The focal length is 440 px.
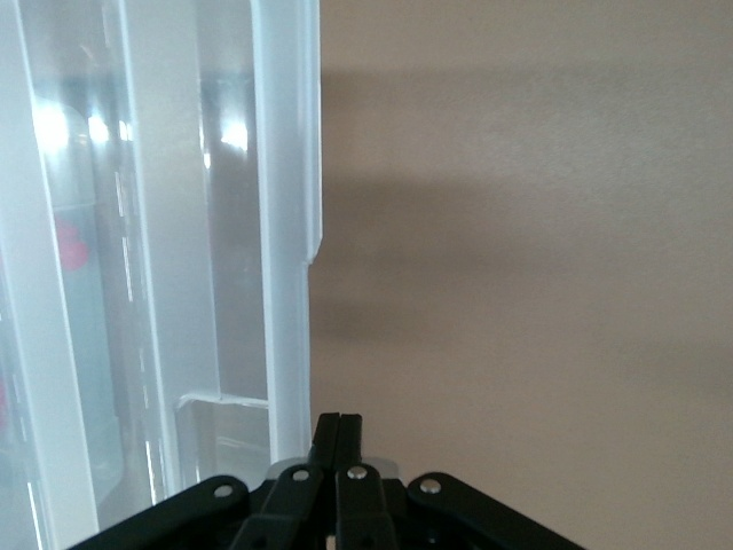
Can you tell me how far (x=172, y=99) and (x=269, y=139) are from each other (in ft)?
0.409

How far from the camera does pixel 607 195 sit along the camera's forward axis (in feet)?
0.883

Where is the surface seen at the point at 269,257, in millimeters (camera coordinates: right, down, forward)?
(-36, -7, 161)

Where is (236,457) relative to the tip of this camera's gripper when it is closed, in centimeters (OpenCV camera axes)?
(-7.2, 5.3, 11.1)

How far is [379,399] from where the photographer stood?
0.333 m

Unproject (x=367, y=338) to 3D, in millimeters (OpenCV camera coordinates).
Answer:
(-2, 45, 325)

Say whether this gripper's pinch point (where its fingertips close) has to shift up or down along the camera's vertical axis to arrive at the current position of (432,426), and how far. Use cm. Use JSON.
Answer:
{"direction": "down", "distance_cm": 5.1}

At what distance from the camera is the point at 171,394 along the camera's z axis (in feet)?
0.896

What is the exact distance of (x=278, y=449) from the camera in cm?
17.9

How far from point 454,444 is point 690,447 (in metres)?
0.153

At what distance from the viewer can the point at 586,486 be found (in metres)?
0.309

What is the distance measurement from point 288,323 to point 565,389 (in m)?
0.217

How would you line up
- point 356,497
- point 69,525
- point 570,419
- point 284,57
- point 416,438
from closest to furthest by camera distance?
point 356,497
point 284,57
point 69,525
point 570,419
point 416,438

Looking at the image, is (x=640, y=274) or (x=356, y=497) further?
(x=640, y=274)

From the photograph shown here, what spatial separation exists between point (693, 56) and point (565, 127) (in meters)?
0.073

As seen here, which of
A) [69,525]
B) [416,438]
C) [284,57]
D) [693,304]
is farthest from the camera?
[416,438]

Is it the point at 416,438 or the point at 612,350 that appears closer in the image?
the point at 612,350

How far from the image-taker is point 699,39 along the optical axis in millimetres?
243

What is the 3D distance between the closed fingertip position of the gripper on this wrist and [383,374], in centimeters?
16.6

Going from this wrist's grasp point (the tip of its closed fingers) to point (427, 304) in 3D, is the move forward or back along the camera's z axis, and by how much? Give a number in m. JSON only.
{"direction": "forward", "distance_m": 0.146}

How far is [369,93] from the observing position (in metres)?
0.289

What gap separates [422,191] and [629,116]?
0.423ft

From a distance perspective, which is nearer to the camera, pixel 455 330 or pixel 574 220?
pixel 574 220

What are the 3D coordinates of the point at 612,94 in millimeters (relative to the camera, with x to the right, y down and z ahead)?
(142, -107, 258)

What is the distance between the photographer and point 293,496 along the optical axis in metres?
0.107

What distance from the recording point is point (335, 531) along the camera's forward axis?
0.119m

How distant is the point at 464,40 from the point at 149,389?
0.290 meters
